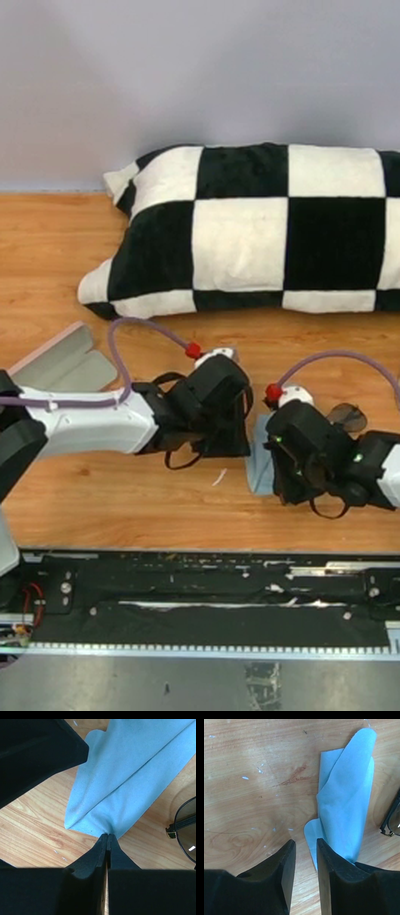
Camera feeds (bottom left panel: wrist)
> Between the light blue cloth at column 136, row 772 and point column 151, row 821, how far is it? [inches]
1.6 inches
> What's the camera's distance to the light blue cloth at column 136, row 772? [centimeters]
12.4 centimeters
